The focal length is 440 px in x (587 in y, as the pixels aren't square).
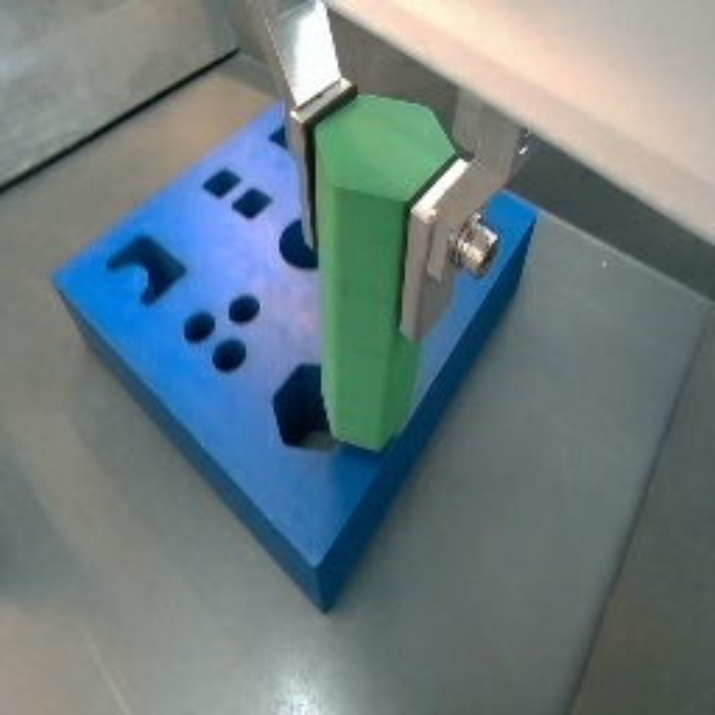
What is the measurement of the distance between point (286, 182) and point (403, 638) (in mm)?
237

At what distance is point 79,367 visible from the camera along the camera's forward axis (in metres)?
0.305

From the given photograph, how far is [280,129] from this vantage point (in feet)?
1.179

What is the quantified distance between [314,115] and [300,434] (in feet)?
0.529

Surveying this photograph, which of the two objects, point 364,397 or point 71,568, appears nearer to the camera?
point 364,397

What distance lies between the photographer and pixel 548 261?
342 millimetres

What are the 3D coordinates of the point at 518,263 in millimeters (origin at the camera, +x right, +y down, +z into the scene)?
(116, -48, 300)

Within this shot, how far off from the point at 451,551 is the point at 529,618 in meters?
0.044

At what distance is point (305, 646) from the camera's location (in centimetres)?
21.3

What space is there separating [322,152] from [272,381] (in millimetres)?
125

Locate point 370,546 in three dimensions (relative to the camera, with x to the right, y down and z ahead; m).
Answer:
(0.011, 0.077, 0.236)

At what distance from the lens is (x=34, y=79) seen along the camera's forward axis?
0.430 meters

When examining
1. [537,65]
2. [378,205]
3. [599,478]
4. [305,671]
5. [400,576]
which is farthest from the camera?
[599,478]

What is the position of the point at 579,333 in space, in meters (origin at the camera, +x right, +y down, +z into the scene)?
(0.162, -0.012, 0.305)

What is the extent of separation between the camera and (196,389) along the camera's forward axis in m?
0.229

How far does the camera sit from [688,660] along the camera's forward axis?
0.575 feet

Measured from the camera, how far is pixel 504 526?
23.9 cm

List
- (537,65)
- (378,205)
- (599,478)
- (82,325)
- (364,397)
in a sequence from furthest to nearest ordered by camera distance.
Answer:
(82,325) > (599,478) > (364,397) > (378,205) > (537,65)

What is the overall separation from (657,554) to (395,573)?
129mm

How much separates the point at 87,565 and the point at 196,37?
46.7cm

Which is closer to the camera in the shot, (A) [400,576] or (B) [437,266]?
(B) [437,266]

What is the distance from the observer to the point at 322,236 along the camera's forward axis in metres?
0.138

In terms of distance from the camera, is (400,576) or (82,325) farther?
(82,325)
